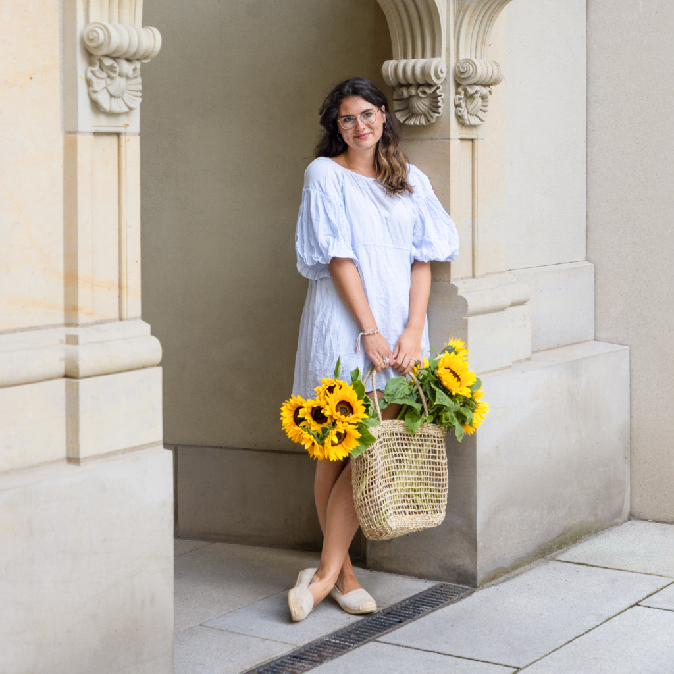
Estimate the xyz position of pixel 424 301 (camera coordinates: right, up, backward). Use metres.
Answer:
(0.34, 0.14, -7.35)

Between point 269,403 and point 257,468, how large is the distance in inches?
13.1

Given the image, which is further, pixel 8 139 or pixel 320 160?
pixel 320 160

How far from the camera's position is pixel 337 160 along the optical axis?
7247 millimetres

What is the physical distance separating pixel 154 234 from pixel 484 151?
214 centimetres

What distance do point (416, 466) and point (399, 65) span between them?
168 centimetres

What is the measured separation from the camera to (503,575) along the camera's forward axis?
820 centimetres

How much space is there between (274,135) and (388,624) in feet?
9.27

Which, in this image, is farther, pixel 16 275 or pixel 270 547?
pixel 270 547

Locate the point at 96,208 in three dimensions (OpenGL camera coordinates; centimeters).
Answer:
(-70, 38, -554)

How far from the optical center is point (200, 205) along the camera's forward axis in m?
9.41

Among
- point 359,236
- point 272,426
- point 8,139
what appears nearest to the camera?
point 8,139

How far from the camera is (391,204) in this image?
283 inches

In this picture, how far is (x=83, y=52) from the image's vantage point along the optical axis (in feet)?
17.7

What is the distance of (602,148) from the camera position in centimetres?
977

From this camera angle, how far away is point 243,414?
9398 millimetres

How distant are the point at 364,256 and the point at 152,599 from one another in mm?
1792

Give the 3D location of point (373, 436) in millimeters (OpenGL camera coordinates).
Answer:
(129, -350, -6690)

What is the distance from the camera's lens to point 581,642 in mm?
6771

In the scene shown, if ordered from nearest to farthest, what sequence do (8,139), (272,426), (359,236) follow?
(8,139), (359,236), (272,426)

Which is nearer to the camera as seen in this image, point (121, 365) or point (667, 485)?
point (121, 365)

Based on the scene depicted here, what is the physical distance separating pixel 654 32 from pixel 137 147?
174 inches

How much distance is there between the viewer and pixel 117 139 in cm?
563
